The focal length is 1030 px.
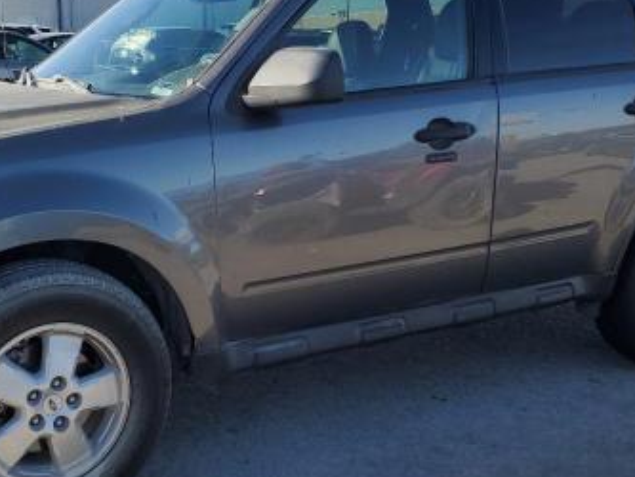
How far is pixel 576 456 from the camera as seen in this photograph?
3.95 metres

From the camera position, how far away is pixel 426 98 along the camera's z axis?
392 cm

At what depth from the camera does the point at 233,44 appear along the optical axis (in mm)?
3585

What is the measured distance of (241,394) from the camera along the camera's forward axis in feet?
14.6

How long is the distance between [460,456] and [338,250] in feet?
3.01

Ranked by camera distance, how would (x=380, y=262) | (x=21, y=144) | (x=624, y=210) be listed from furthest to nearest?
1. (x=624, y=210)
2. (x=380, y=262)
3. (x=21, y=144)

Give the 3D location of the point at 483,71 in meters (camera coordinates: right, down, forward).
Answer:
(0.65, -0.66, 4.12)

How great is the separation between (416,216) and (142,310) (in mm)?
1161

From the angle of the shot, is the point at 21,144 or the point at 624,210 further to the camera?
the point at 624,210

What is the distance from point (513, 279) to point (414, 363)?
80cm

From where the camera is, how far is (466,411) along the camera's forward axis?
436cm

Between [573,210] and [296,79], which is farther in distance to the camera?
[573,210]

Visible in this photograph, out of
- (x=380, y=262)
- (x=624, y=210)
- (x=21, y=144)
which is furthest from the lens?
(x=624, y=210)

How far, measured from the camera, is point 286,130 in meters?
3.54

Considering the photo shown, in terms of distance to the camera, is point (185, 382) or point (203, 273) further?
point (185, 382)

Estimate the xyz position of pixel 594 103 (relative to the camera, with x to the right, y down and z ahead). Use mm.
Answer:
(1135, -556, 4368)

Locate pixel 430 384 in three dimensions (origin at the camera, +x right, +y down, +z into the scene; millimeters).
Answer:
(496, 649, 4650)

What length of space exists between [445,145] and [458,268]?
0.50 metres

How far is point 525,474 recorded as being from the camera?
379 centimetres

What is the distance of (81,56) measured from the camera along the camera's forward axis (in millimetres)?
4191

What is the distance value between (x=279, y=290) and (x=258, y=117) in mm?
617

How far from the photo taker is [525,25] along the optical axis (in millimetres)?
4291

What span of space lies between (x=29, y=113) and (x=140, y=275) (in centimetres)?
67
